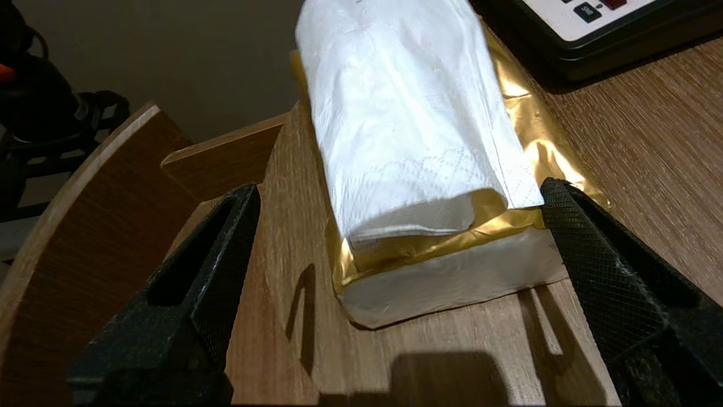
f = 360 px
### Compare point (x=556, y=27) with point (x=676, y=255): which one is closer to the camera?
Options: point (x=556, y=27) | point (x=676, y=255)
point (x=676, y=255)

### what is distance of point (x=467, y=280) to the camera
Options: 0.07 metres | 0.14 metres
0.14 metres

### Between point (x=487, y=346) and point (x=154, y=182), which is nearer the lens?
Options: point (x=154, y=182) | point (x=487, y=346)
point (x=487, y=346)

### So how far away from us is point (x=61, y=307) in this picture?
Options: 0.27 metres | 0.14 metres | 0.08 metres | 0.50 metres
0.27 metres

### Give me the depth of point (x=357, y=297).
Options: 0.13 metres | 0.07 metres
0.13 metres

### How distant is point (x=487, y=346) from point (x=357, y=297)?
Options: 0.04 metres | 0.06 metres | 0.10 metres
0.06 metres

